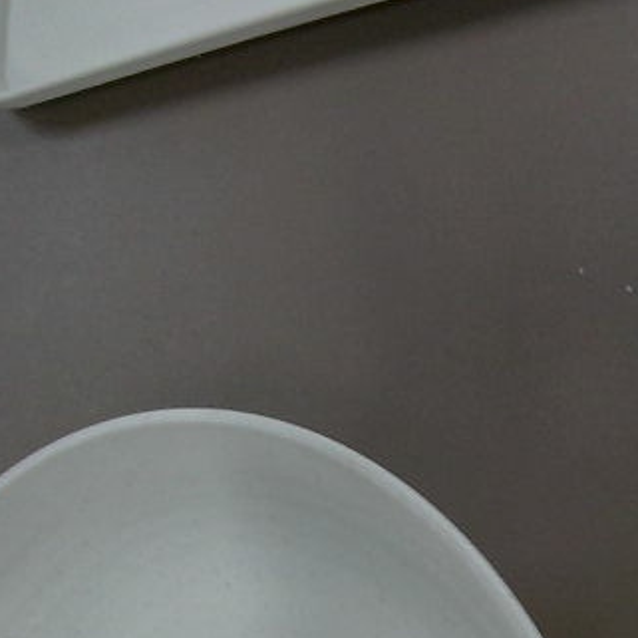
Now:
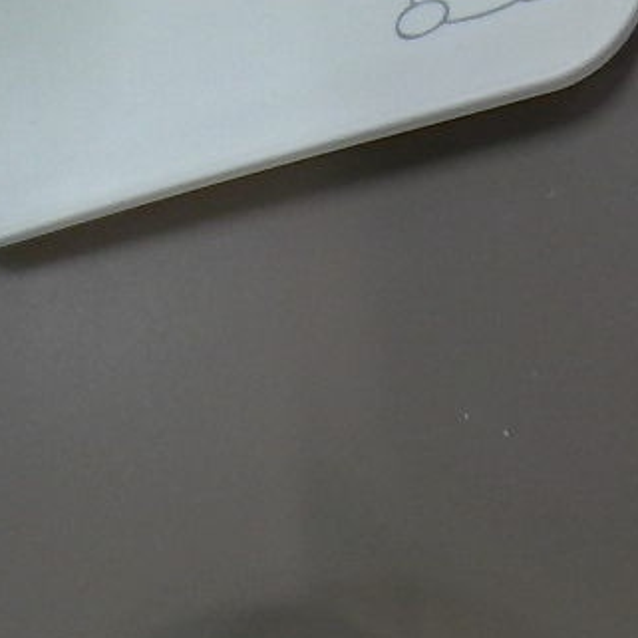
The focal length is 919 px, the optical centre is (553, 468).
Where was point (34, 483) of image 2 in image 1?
[56, 358]
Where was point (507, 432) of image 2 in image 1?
[620, 290]
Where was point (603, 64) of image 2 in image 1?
out of view
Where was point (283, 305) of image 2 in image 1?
[362, 159]
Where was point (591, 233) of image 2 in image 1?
out of view
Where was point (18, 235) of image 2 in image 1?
[66, 87]
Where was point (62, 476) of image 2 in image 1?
[89, 349]
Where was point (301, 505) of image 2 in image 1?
[368, 376]
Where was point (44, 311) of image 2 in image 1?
[86, 172]
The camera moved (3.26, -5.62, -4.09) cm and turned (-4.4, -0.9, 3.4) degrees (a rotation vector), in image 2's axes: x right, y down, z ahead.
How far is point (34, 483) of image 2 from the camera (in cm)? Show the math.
Match in image 1: (56, 358)
Lens distortion: small
Without the rotation = (56, 358) rotated by (4.4, 0.9, -3.4) degrees = (61, 316)
Disparity in y = 316 − 483 = -167 px
Pixels from centre = 316 − 468 = -152 px
Depth = (focal length × move down − pixels from centre × move ahead) / disparity = (919 × (-5.62) − (-152) × (-4.09)) / (-167) = (-5164.78 − 621.68) / (-167) = -5786.46 / (-167) = 34.6 cm
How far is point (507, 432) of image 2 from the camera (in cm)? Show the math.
Match in image 1: (620, 290)
Lens distortion: small
Without the rotation = (620, 290) rotated by (4.4, 0.9, -3.4) degrees = (623, 211)
Disparity in y = 211 − 432 = -221 px
Pixels from centre = 211 − 468 = -257 px
Depth = (focal length × move down − pixels from centre × move ahead) / disparity = (919 × (-5.62) − (-257) × (-4.09)) / (-221) = (-5164.78 − 1051.13) / (-221) = -6215.91 / (-221) = 28.1 cm
